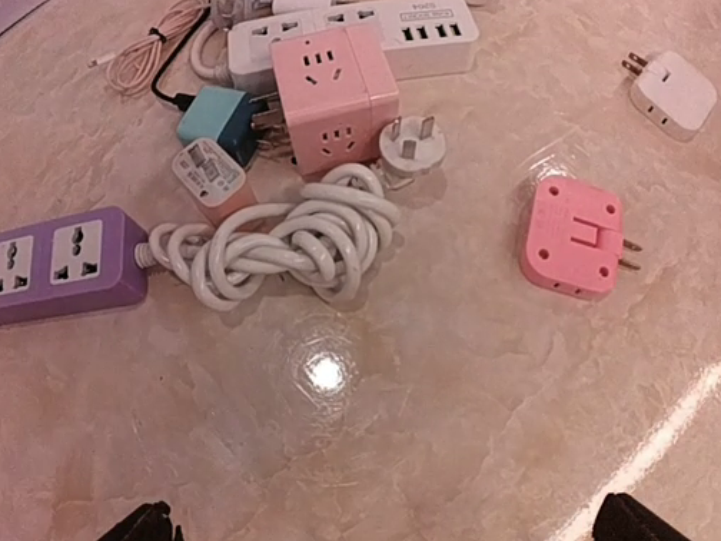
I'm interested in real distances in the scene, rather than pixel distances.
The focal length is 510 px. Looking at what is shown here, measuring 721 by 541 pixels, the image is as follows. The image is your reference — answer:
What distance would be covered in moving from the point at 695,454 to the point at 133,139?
0.400 m

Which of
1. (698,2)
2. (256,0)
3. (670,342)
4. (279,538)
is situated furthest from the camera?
(698,2)

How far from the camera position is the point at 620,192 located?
0.936 ft

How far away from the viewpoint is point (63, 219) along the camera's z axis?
0.255 meters

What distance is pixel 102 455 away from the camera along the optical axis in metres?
0.242

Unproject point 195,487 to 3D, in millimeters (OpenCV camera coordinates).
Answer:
(-87, 112, 237)

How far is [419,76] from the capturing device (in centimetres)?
31.4

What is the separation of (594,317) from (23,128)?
416mm

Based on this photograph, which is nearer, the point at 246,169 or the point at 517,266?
the point at 517,266

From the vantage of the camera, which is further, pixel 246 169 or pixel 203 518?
pixel 246 169

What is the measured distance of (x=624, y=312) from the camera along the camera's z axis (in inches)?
10.24

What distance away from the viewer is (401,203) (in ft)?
0.936

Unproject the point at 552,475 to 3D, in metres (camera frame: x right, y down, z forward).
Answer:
(0.099, 0.106, 0.233)

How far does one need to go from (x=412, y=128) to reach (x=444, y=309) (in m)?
0.097

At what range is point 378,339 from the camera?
260 millimetres

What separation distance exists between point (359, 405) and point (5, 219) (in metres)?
0.273

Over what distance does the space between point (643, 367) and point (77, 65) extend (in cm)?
44.8

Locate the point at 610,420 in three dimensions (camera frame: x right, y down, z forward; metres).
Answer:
(0.134, 0.080, 0.241)

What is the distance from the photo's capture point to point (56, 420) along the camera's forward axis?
0.249 m

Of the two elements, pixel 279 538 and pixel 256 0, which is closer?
pixel 279 538

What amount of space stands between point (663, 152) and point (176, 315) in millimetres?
326

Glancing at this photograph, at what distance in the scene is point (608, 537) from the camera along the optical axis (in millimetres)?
84

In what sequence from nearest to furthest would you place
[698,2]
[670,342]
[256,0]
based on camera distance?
[670,342], [256,0], [698,2]
